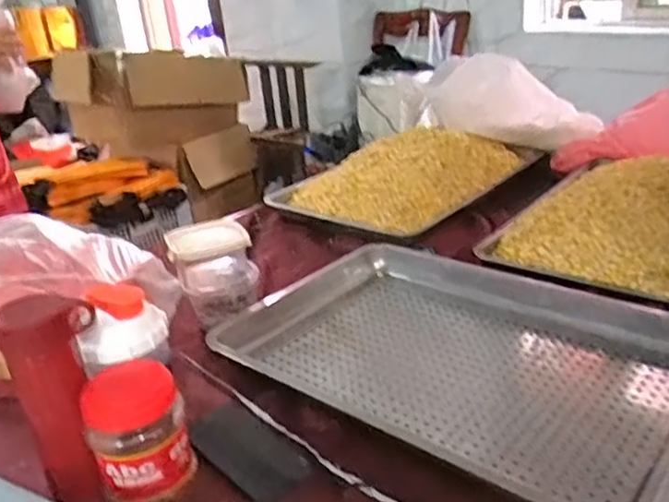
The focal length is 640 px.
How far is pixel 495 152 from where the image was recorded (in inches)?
63.74

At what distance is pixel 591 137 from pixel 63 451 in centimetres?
150.3

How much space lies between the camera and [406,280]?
3.592 ft

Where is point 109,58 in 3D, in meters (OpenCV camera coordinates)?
(-0.925, -0.792, 2.658)

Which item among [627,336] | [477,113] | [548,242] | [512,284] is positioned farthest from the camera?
[477,113]

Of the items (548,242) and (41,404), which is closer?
(41,404)

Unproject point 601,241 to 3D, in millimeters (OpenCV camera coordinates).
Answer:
(435, -16, 1020)

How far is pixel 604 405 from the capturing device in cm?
75.2

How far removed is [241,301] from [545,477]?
573 millimetres

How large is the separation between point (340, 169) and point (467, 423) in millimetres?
867

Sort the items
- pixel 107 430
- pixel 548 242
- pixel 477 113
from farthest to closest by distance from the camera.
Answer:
pixel 477 113 → pixel 548 242 → pixel 107 430

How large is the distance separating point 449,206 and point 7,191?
1.526m

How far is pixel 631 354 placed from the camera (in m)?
0.869

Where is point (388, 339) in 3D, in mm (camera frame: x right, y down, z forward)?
(81, 130, 939)

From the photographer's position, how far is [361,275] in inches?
44.75

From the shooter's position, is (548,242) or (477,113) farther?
(477,113)

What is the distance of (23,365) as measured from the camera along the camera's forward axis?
2.065 ft

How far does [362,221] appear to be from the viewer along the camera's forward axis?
1303 millimetres

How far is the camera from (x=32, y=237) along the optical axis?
93.9 centimetres

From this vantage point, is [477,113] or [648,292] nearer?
[648,292]

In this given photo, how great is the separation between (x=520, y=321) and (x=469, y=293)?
3.77 inches

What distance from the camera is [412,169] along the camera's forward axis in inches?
55.02

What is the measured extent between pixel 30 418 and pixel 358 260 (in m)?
0.629
